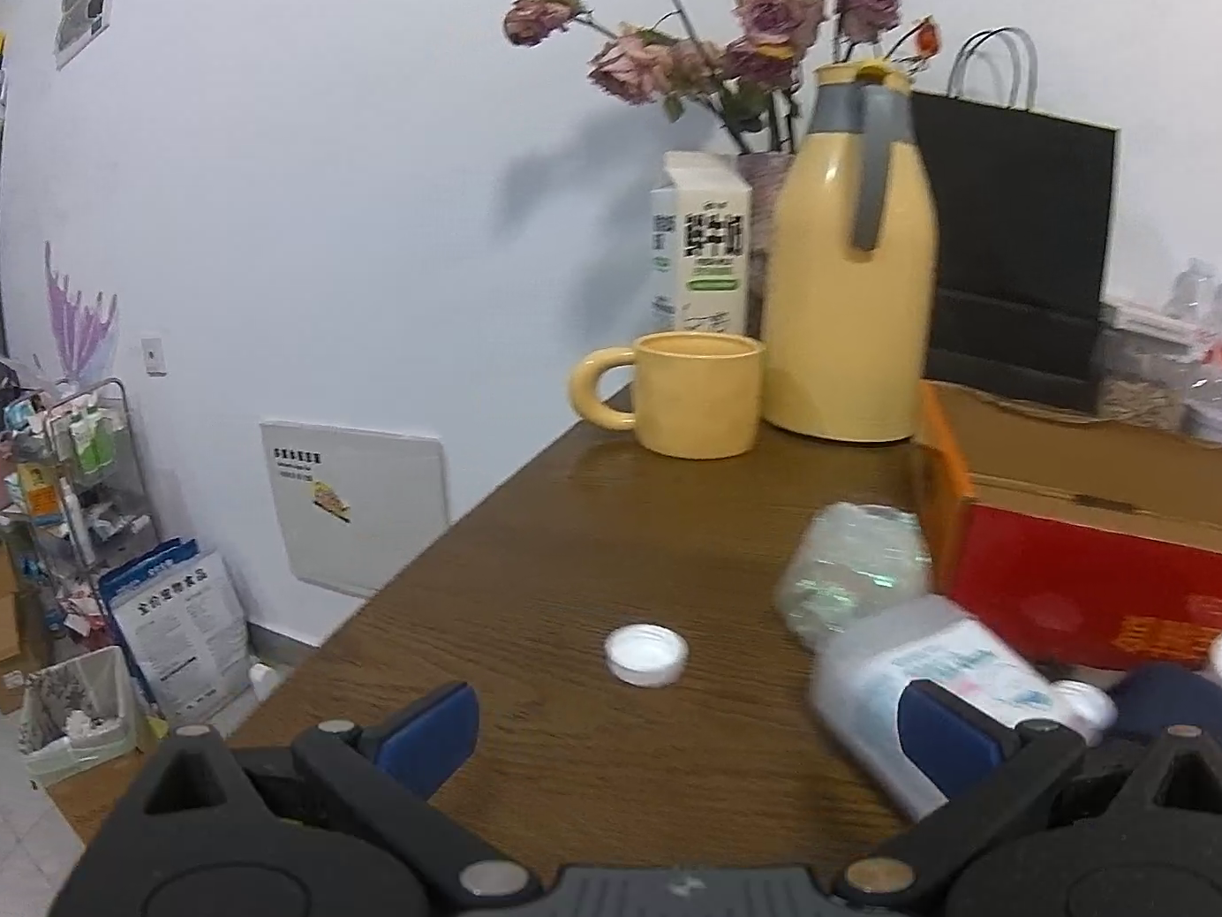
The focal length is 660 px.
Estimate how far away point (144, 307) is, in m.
0.992
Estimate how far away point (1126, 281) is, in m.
0.612
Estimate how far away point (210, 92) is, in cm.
75.6
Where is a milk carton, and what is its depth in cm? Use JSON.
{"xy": [700, 201], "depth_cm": 54.7}
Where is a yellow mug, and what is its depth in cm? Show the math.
Pixel: (695, 381)
Edge pixels: (568, 387), (760, 399)
Size in pixels = √((760 - 568)² + (399 - 387)²) = 192 px
Real size ≈ 14.4 cm
Distance from the camera = focal length × real size / size in pixels = 660 × 14.4 / 192 = 49.5 cm
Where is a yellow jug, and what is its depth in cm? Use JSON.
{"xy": [852, 265], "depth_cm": 46.0}
